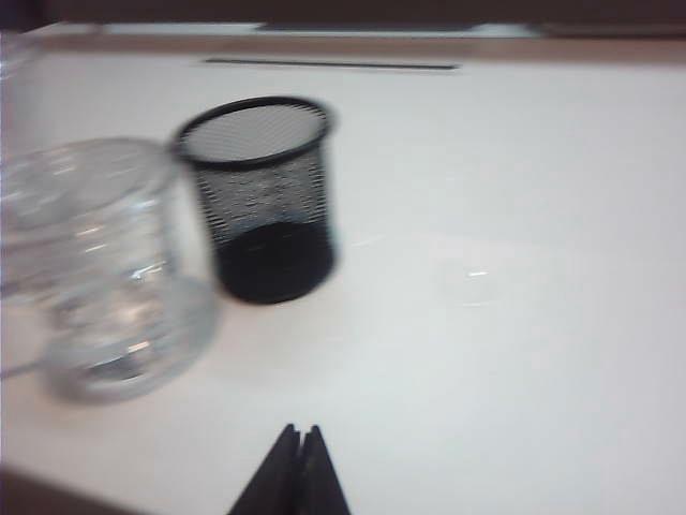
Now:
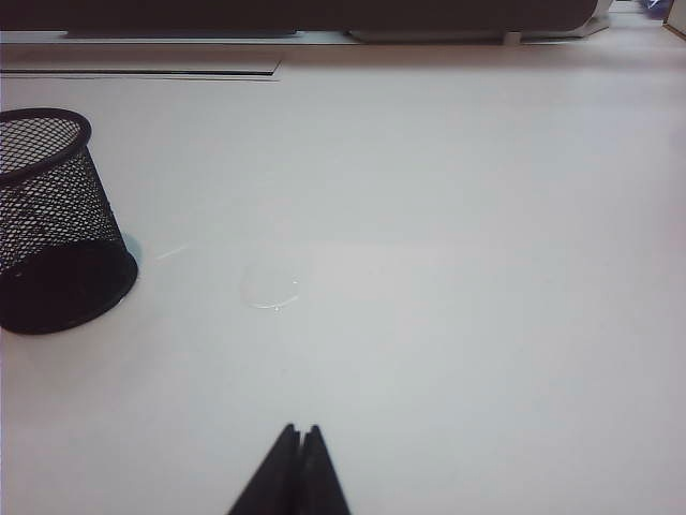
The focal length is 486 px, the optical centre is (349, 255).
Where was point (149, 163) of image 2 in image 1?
[344, 152]
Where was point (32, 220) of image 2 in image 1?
[272, 200]
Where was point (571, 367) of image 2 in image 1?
out of view
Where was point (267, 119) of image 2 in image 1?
[455, 115]
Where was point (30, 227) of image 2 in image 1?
[268, 206]
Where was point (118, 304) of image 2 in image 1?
[325, 284]
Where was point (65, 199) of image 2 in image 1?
[302, 184]
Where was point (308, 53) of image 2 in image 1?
[494, 47]
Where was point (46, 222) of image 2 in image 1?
[281, 203]
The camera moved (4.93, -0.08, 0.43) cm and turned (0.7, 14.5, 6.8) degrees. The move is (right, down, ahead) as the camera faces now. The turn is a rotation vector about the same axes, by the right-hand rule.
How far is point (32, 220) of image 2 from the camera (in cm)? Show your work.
Match in image 1: (272, 200)
Lens distortion: small
Without the rotation = (272, 200) rotated by (-0.7, -14.5, -6.8) degrees = (132, 220)
Parallax in x = 132 - 32 = 100 px
Pixels from centre = 132 - 349 = -217 px
Depth = (focal length × move right - pixels from centre × move ahead) / parallax = (486 × 4.93 - (-217) × 0.43) / 100 = (2395.98 - (-93.31)) / 100 = 2489.29 / 100 = 24.9 cm
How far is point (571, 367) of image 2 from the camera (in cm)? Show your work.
Match in image 1: out of view, so can't triangulate
Depth ≈ 25.7 cm
